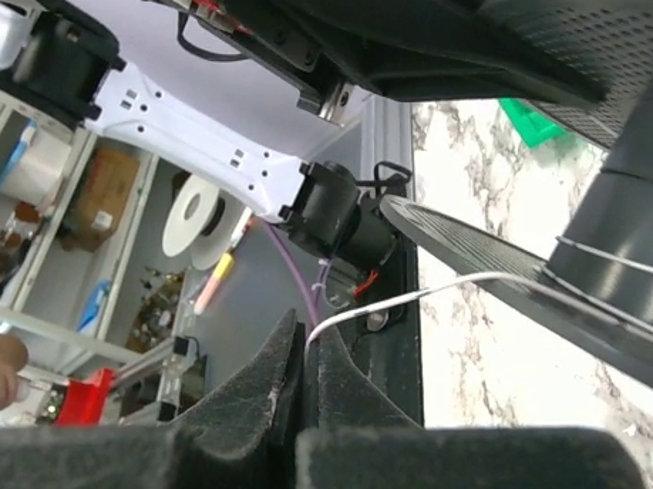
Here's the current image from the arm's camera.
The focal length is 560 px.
Camera-to-pixel (535,236) range? Around 48.7 cm
In this picture, how far from the camera is pixel (74,300)? Around 260.9 cm
Let me know the depth of pixel (354,100). Around 86.3 cm
Compute the depth of pixel (447,189) in camera coordinates. Around 60.8 cm
distance from camera to pixel (559,19)? Around 14.7 cm
What's the straight distance from pixel (40,402) over to pixel (354,100)? Around 82.5 cm
How long would a straight line from pixel (559,19) to pixel (74,300) be? Around 277.4 cm
